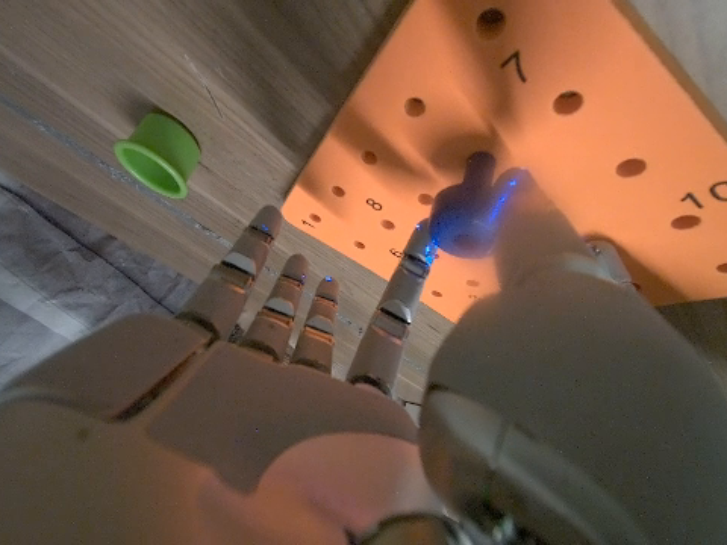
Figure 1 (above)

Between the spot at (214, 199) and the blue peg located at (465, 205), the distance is 24.1 cm.
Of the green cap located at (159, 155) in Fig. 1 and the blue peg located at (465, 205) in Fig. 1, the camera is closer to the blue peg.
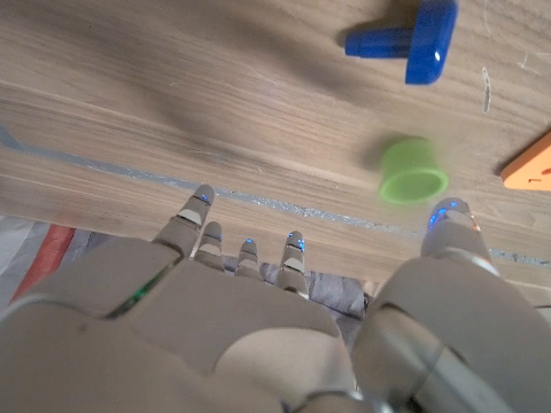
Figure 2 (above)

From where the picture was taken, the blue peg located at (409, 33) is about 13.0 cm away.
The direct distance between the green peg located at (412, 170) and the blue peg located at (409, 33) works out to 8.7 cm.
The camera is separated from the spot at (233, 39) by 15.4 cm.
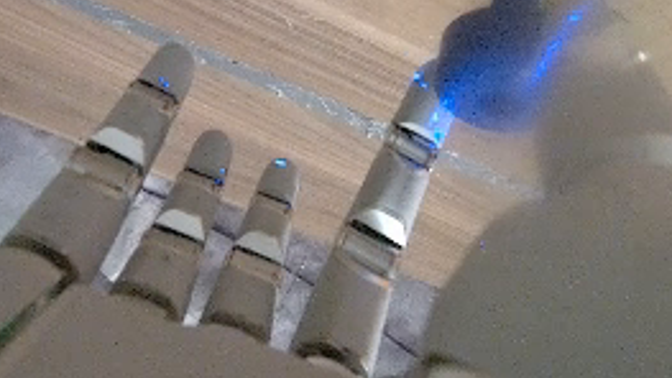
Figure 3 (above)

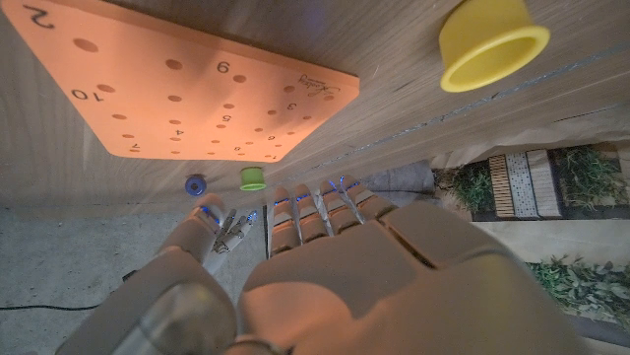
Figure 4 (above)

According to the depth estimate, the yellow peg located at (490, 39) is 12.0 cm from the camera.
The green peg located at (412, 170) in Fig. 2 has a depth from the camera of 18.9 cm.
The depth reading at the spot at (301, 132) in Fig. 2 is 21.1 cm.
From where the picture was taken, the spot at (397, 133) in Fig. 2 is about 20.2 cm away.
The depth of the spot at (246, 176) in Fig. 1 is 24.7 cm.
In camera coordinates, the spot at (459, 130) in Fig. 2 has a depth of 19.3 cm.
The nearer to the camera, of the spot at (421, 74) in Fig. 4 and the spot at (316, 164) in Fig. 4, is the spot at (421, 74) in Fig. 4.
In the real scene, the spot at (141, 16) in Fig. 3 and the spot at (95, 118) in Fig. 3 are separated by 17.8 cm, point to point.
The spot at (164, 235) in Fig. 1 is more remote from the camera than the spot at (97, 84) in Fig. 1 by 20.8 cm.
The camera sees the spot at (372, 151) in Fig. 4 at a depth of 42.2 cm.
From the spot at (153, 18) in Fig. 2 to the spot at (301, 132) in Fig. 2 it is 11.8 cm.
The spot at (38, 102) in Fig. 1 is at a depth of 25.6 cm.
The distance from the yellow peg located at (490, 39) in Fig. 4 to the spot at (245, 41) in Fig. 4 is 14.1 cm.
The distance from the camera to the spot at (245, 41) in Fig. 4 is 14.0 cm.
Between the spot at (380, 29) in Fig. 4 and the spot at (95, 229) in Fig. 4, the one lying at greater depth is the spot at (95, 229) in Fig. 4.
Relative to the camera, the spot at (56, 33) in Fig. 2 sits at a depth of 16.1 cm.
